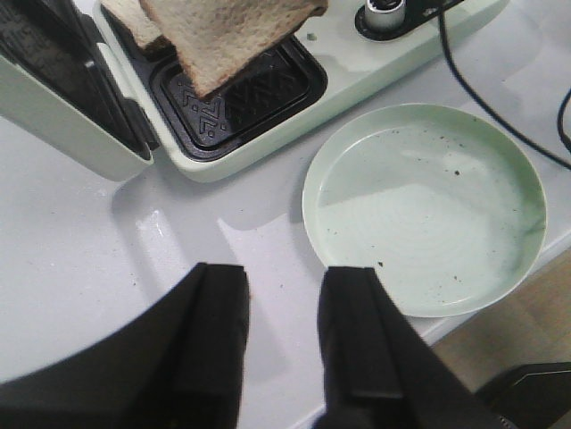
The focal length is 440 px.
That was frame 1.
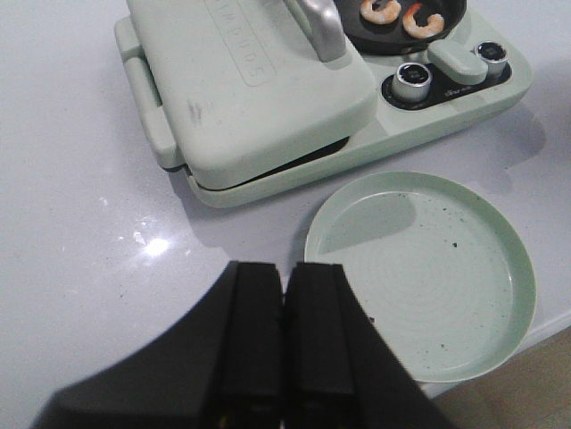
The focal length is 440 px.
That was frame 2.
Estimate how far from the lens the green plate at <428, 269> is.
Approx. 14.8 inches.
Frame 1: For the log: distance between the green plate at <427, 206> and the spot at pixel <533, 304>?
Approx. 34.9 inches.
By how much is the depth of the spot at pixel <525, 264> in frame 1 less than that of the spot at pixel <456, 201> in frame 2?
3.4 inches.
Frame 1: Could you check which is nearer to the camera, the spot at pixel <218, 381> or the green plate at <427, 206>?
The spot at pixel <218, 381>.
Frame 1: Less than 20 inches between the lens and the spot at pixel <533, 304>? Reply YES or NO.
NO.
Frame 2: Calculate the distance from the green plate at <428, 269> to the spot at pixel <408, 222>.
Approx. 1.8 inches.
